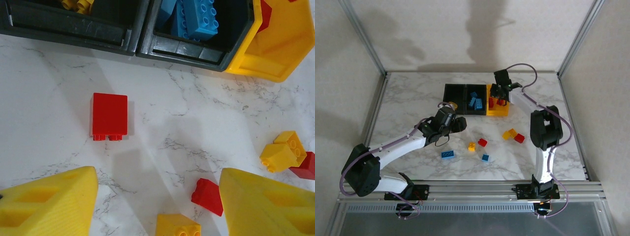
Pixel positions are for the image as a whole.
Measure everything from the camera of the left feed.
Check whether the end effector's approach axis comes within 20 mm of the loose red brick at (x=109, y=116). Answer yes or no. no
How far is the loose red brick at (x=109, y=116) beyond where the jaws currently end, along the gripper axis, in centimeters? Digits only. 8.5
